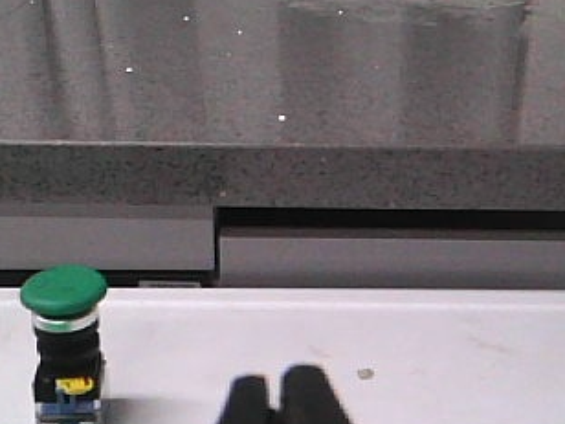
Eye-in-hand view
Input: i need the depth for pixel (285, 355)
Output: 49.9 cm
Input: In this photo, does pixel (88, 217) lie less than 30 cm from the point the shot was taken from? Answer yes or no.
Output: No
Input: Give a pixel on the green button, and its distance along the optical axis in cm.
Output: (68, 345), 40.4 cm
